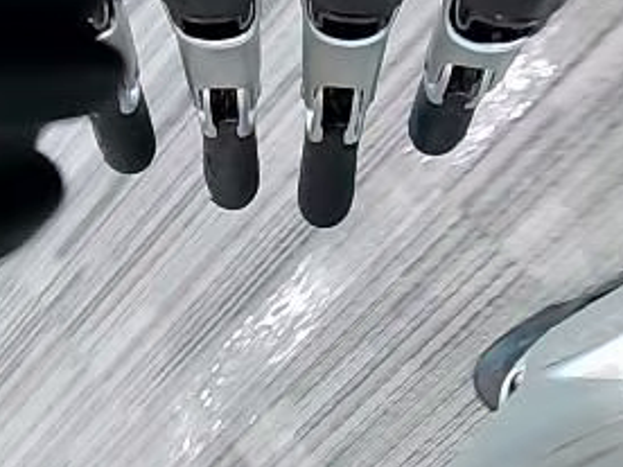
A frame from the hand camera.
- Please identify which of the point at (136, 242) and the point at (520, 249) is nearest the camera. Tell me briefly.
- I'd say the point at (520, 249).
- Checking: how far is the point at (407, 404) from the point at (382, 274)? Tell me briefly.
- About 113mm, straight-line.
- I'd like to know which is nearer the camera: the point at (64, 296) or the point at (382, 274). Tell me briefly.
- Going with the point at (382, 274).
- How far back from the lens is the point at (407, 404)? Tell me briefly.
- Its depth is about 584mm.
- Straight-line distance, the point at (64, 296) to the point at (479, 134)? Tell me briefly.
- Somewhere around 447mm.
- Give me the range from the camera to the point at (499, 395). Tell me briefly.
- 536mm from the camera.
